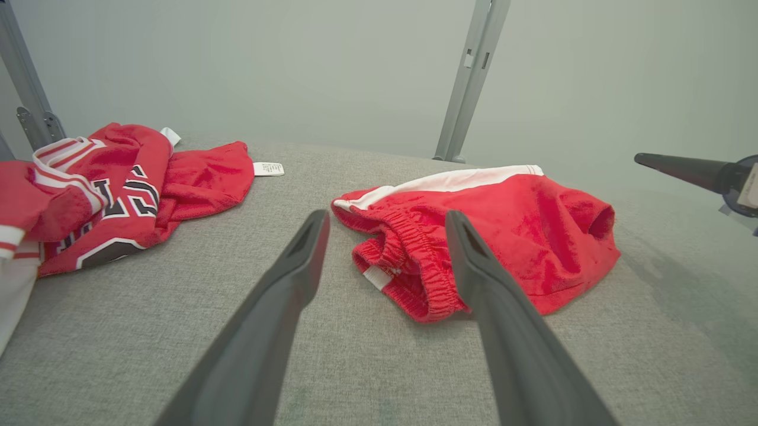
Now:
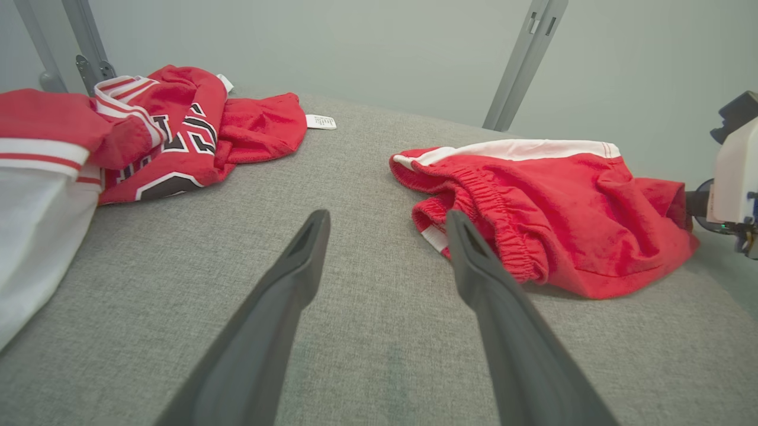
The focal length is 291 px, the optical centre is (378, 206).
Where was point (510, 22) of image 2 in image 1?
[448, 59]
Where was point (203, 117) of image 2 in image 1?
[144, 179]
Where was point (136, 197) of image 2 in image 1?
[77, 266]
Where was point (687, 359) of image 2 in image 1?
[610, 367]
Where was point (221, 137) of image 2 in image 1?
[165, 196]
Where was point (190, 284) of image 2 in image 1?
[132, 351]
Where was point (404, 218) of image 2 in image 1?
[347, 260]
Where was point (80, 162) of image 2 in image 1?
[16, 242]
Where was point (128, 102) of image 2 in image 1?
[67, 169]
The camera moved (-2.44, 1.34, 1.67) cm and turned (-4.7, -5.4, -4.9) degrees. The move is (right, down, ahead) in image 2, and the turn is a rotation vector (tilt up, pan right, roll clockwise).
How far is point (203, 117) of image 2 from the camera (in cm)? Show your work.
Same point in image 1: (144, 179)
Lens distortion: small
With the camera's turn undone = (144, 179) rotated by (4.7, 5.4, 4.9) degrees = (187, 140)
Shift in y = 140 - 117 = 23 px
Pixels from centre = 140 - 206 = -66 px
Depth = (focal length × move down - pixels from centre × move ahead) / shift = (291 × 1.34 - (-66) × 1.67) / 23 = (389.94 - (-110.22)) / 23 = 500.16 / 23 = 21.7 cm
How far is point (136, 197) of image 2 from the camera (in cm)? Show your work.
Same point in image 1: (77, 266)
Lens distortion: too large to triangulate
Depth ≈ 18.4 cm
